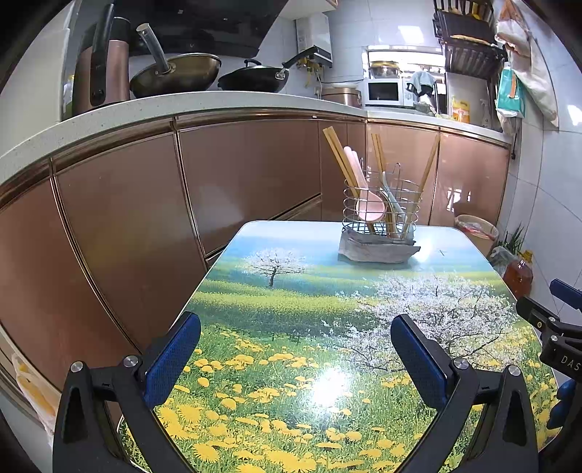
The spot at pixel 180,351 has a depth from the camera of 3.3 inches.
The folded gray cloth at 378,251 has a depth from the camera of 15.2 inches.
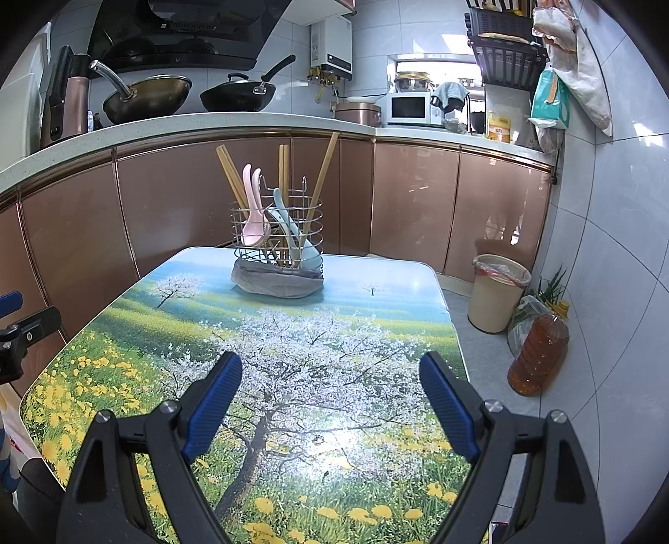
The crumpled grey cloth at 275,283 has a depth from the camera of 15.0 inches.
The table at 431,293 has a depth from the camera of 16.2 inches.
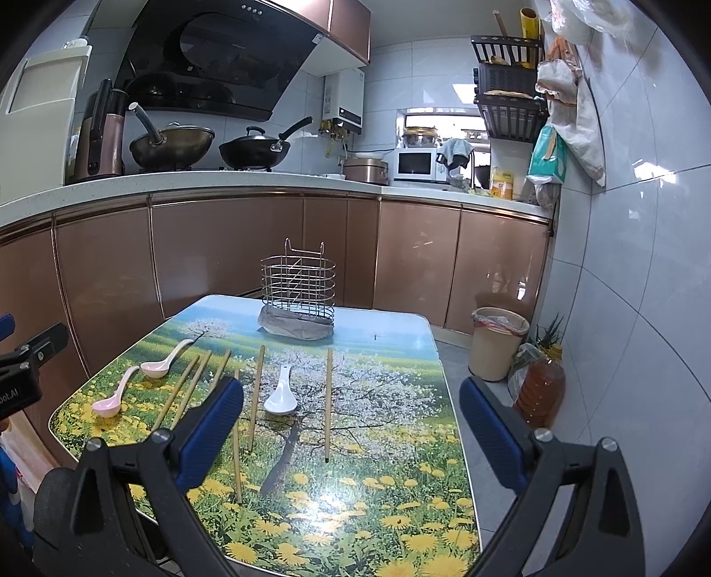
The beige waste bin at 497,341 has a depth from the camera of 40.8 inches.
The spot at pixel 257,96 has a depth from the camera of 41.0 inches.
